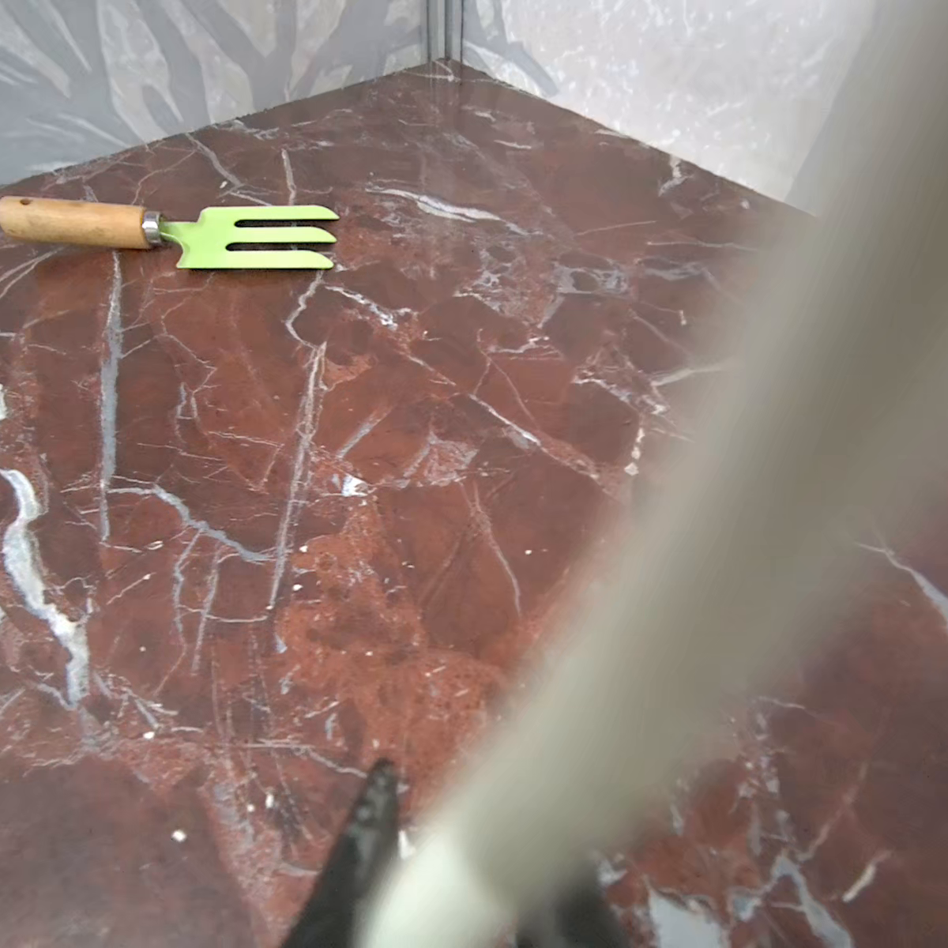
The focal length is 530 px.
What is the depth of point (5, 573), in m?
0.202
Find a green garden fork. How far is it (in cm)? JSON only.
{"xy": [33, 219], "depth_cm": 30.8}
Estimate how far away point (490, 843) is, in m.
0.153
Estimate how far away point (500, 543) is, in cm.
21.1
